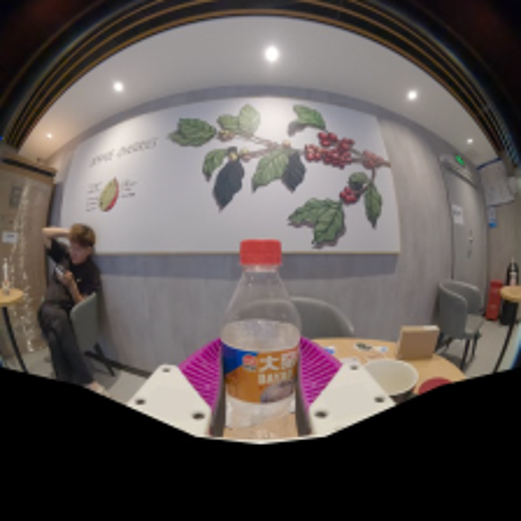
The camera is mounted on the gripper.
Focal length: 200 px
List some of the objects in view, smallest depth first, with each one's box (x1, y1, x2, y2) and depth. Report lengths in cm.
- white bowl: [365, 361, 419, 402]; 17.8 cm
- brown cardboard box: [395, 326, 440, 361]; 32.2 cm
- gray chair: [291, 295, 354, 340]; 107.0 cm

